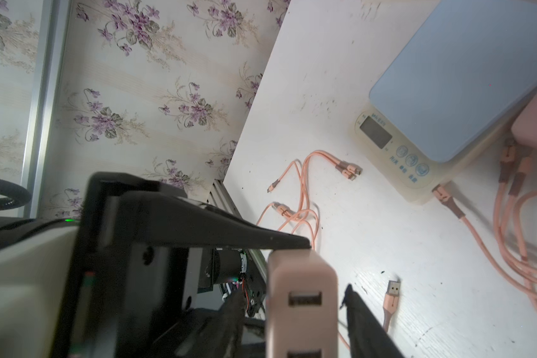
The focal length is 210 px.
fingertips to the scale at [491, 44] along approach axis ... 6.0 inches
the scale lateral position vs fingertips ... right: 6.7 inches
required vertical end effector shift to the scale, wrist frame ... up: 4.1 inches
